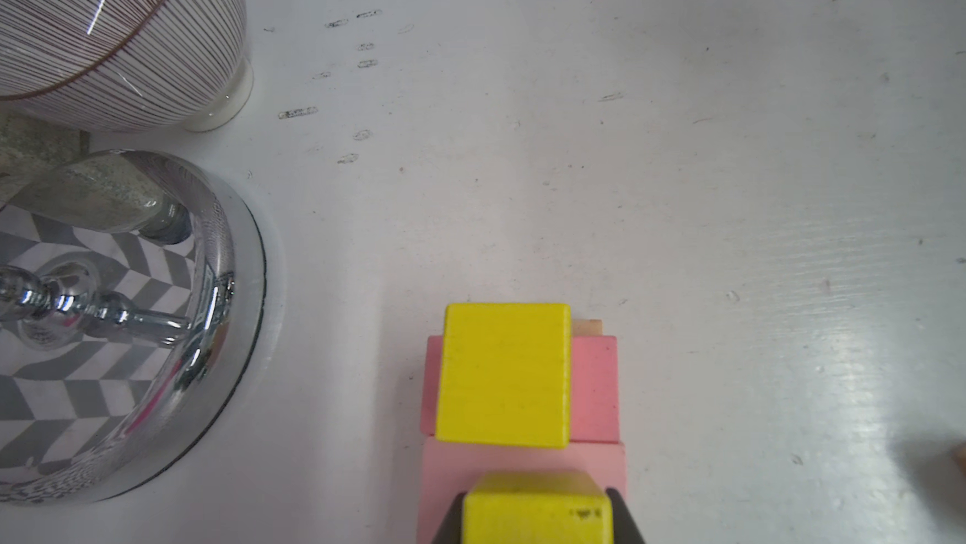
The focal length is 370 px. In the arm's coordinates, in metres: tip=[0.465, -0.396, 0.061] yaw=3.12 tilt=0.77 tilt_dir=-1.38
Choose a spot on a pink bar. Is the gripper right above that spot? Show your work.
Pink bar: pixel (593, 460)
Where the gripper would land: (523, 514)
Gap right in the image ≈ 0.018 m
Gap up in the image ≈ 0.011 m
Image right, in the arm's axes = (cos(yaw), sin(yaw)) = (cos(3.12), sin(3.12)) = (-1.000, 0.022)
Image up, in the arm's axes = (-sin(yaw), cos(yaw)) = (-0.022, -1.000)
Move = gap right * image right + gap up * image up = 0.018 * (-1.000, 0.022) + 0.011 * (-0.022, -1.000) = (-0.018, -0.011) m
New position = tip + move = (0.465, -0.396) + (-0.018, -0.011) = (0.447, -0.407) m
Distance to move = sqrt((-0.018)^2 + (-0.011)^2) = 0.021 m
Lined up (within 0.02 m)? 0.021 >= 0.02, so no
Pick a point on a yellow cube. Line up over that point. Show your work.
Yellow cube: pixel (505, 357)
Where the gripper would land: (523, 514)
Gap right in the image ≈ -0.001 m
Gap up in the image ≈ 0.034 m
Image right, in the arm's axes = (cos(yaw), sin(yaw)) = (cos(3.12), sin(3.12)) = (-1.000, 0.022)
Image up, in the arm's axes = (-sin(yaw), cos(yaw)) = (-0.022, -1.000)
Move = gap right * image right + gap up * image up = -0.001 * (-1.000, 0.022) + 0.034 * (-0.022, -1.000) = (0.000, -0.034) m
New position = tip + move = (0.465, -0.396) + (0.000, -0.034) = (0.465, -0.430) m
Distance to move = sqrt(0.000^2 + (-0.034)^2) = 0.034 m
Lined up to begin with (within 0.02 m)? 0.034 >= 0.02, so no
